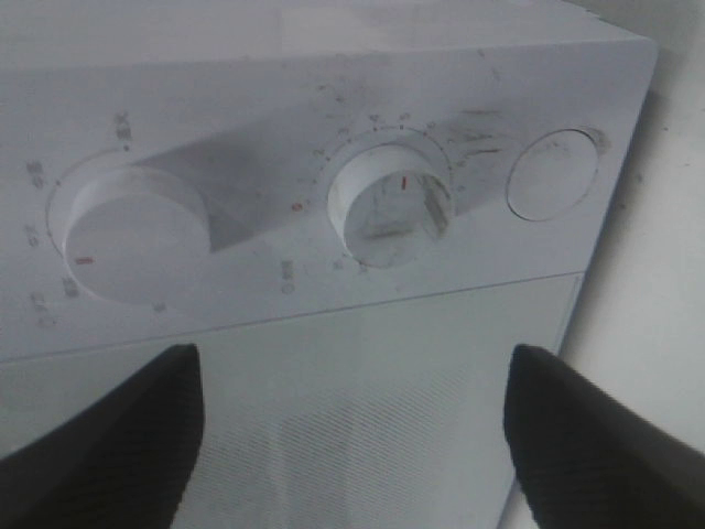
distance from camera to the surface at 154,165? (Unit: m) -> Looks like 0.154m.
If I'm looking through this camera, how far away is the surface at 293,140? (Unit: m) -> Approximately 0.161m.
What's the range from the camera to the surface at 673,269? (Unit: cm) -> Maybe 20.9cm.
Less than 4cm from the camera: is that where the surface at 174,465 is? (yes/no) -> No
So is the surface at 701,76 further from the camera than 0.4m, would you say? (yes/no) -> No
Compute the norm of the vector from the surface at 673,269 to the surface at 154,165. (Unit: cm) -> They're about 18.7cm apart.
